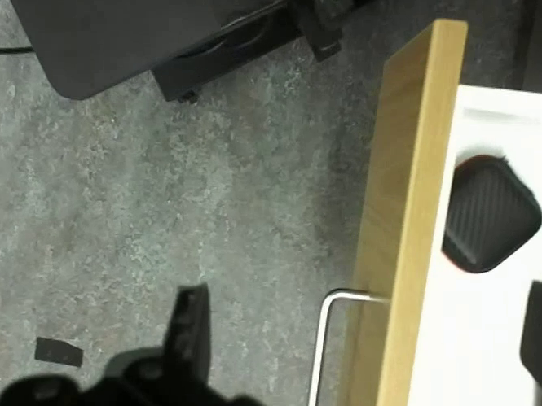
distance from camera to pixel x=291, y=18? 1080 mm
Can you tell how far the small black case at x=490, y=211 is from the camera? 421 mm
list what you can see open drawer with metal handle, black case, dark strip on the floor, black furniture or equipment, gripper parts
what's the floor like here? mottled grey, looks smooth and hard
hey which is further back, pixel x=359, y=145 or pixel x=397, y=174 pixel x=359, y=145
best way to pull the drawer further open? grip the metal bar handle and pull straight out
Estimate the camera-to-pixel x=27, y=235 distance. 1209 mm
